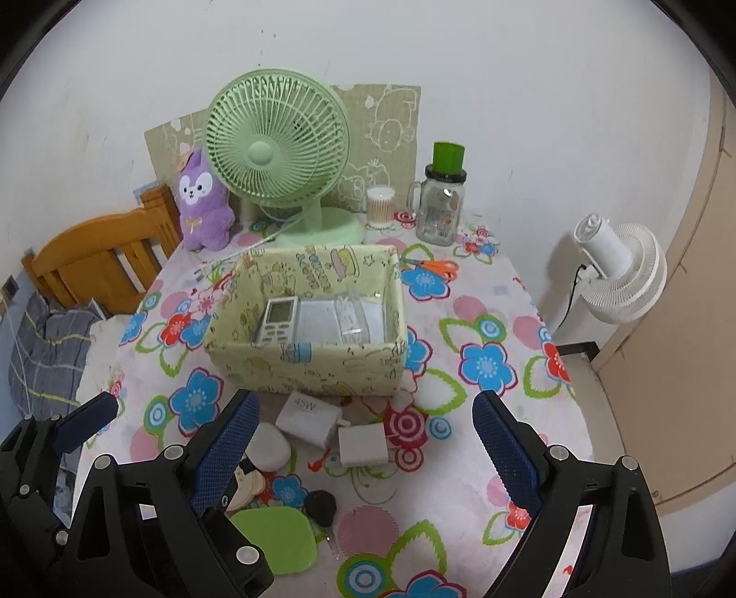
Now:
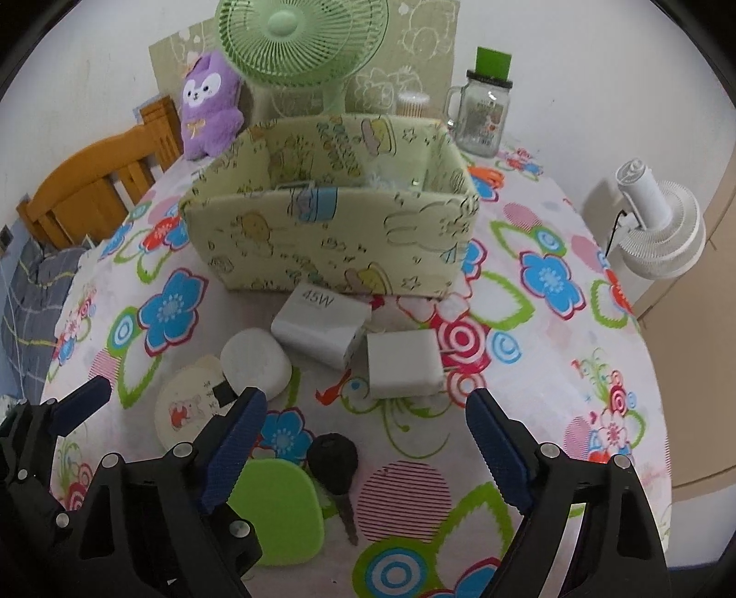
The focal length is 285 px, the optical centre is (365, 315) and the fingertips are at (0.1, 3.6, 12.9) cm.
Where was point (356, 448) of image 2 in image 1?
[335, 498]
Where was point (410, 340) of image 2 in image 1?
[366, 432]
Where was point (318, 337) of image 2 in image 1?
[307, 431]
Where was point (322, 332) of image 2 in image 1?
[309, 428]
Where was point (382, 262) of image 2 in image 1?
[346, 381]
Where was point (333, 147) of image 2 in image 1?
[310, 272]
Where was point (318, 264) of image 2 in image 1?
[303, 382]
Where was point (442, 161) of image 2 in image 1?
[390, 294]
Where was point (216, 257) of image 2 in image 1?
[232, 374]
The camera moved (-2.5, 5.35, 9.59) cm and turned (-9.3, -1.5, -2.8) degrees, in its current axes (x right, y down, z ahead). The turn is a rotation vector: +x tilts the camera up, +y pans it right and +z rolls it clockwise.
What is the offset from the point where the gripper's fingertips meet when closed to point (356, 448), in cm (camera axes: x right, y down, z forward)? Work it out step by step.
In image 1: (335, 498)
Lens distortion: too large to triangulate
Depth ≈ 16.2 cm
Right of the camera ≈ -0.6 cm
Down from the camera ≈ 8.2 cm
From the fingertips = (right, down, depth) − fingertips = (-0.6, 8.2, 16.2) − (0.1, 3.6, 12.9) = (-0.7, 4.6, 3.3) cm
Is that point where the fingertips would close? no
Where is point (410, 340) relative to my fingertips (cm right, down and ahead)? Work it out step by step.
In image 1: (366, 432)
Lens distortion: small
Without the rotation = (366, 432) rotated by (9.3, 1.5, 2.8) degrees = (369, 381)
Parallax in x = 369 − 410 = -41 px
Pixels from centre = 369 − 365 = 4 px
Depth = (focal length × move right − pixels from centre × move ahead) / parallax = (285 × (-2.5) − 4 × 9.59) / (-41) = (-712.5 − 38.36) / (-41) = -750.86 / (-41) = 18.3 cm
Right of the camera = (x − centre x) × depth / focal length = (410 − 365) × 18.3 / 285 = 2.9 cm
Down from the camera = (y − centre y) × depth / focal length = (340 − 315) × 18.3 / 285 = 1.6 cm
From the fingertips = (right, down, depth) − fingertips = (2.9, 1.6, 18.3) − (0.1, 3.6, 12.9) = (2.8, -2.0, 5.4) cm
Is that point where the fingertips would close? no
